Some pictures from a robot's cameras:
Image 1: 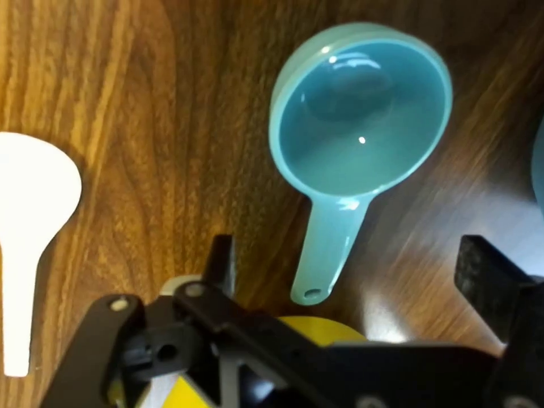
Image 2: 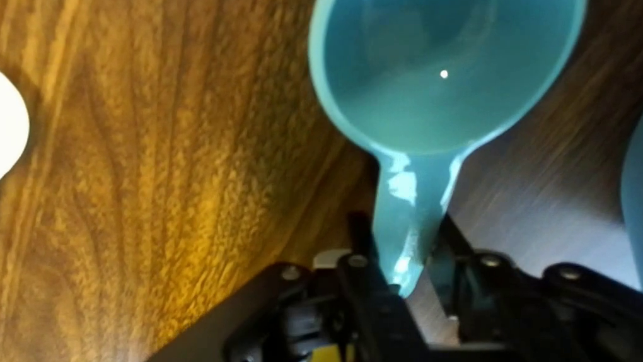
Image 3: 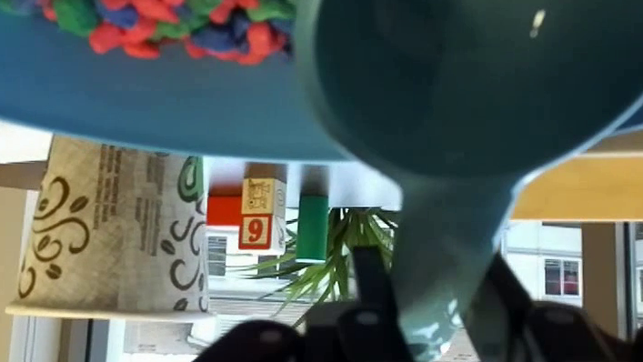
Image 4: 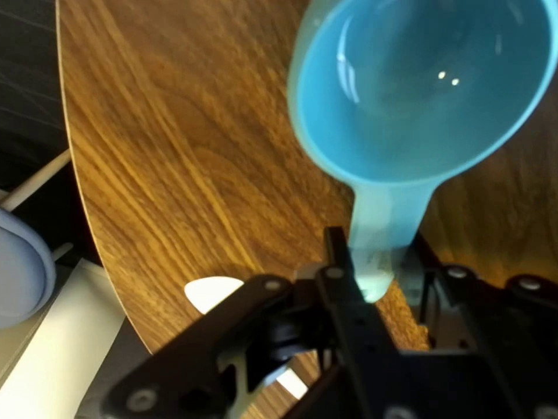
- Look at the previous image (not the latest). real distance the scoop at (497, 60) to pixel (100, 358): 1.664 m
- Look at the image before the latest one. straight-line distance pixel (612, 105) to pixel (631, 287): 0.864 m
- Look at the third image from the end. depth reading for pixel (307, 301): 0.116 m
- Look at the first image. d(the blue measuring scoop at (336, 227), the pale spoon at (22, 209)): 0.130 m
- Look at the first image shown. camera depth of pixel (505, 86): 0.180 m
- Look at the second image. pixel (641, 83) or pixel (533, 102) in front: Pixel (533, 102)
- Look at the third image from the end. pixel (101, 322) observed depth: 0.196 m
